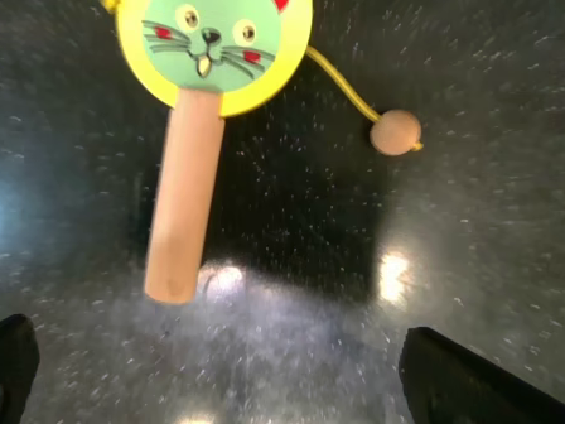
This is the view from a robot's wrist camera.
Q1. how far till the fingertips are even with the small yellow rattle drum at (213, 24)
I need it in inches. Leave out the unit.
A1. 1.4

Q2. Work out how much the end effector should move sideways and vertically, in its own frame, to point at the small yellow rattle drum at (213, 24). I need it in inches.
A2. 0.1 left and 2.5 up

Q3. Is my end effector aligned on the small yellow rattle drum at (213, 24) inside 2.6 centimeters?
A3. no

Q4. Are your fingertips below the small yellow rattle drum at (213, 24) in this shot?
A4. yes

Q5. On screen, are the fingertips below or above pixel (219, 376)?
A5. above

